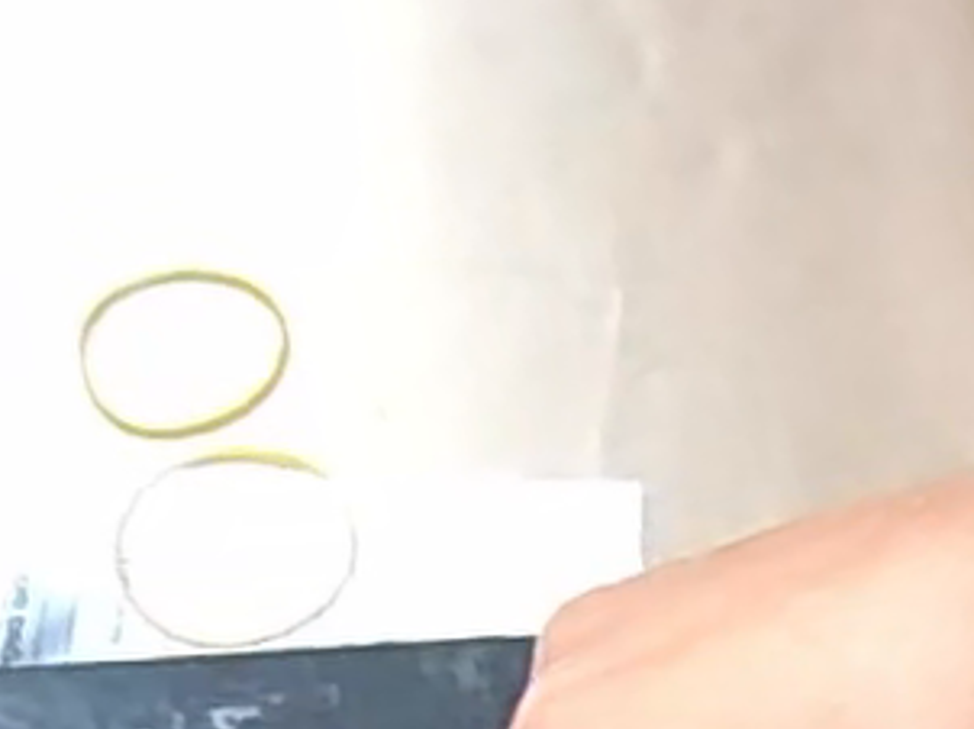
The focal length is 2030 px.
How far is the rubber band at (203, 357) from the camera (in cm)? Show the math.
Endpoints: (76, 355), (293, 355)
Actual span ≈ 4.7 cm
Apparent span = 293 - 76 = 217 px
Depth = focal length × actual span / apparent span = 2030 × 4.7 / 217 = 44.0 cm
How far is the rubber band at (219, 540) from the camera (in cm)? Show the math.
Endpoints: (112, 552), (357, 552)
Actual span ≈ 4.9 cm
Apparent span = 357 - 112 = 245 px
Depth = focal length × actual span / apparent span = 2030 × 4.9 / 245 = 40.6 cm
